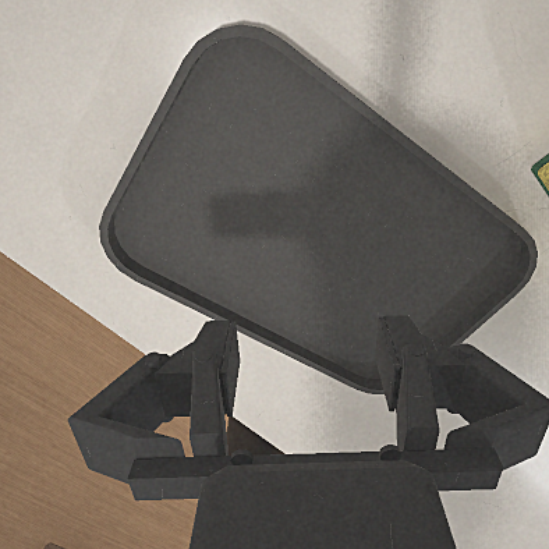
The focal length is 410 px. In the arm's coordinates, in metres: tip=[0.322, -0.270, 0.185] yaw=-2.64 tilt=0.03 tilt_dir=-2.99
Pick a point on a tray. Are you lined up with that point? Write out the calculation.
Tray: at (304, 213)
Where the gripper would land: (295, 209)
Error right in the image ≈ 0.005 m
Error up in the image ≈ -0.003 m
Image right, in the arm's axes = (cos(yaw), sin(yaw)) = (cos(-2.64), sin(-2.64)) = (-0.877, -0.481)
Image up, in the arm's axes = (-sin(yaw), cos(yaw)) = (0.481, -0.877)
Move = error right * image right + error up * image up = 0.005 * (-0.877, -0.481) + (-0.003) * (0.481, -0.877) = (-0.006, 0.000) m
New position = tip + move = (0.322, -0.270) + (-0.006, 0.000) = (0.316, -0.270) m
Distance to move = sqrt((-0.006)^2 + 0.000^2) = 0.006 m
Lined up (within 0.02 m)? 0.006 < 0.02, so yes
